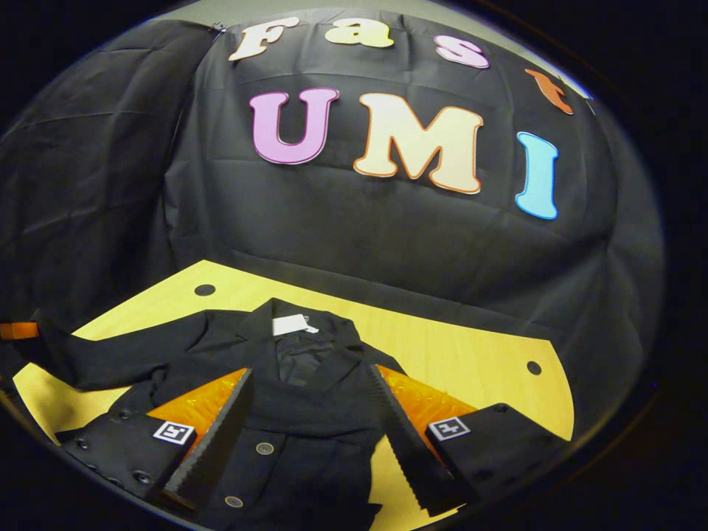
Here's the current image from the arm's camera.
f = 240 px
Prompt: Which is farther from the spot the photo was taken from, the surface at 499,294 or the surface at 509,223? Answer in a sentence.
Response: Of the pair the surface at 499,294 and the surface at 509,223, the one farther out is the surface at 499,294.

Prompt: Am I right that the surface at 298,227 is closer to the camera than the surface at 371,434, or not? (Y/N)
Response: N

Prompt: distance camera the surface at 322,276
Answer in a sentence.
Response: The camera sees the surface at 322,276 at a depth of 0.791m.

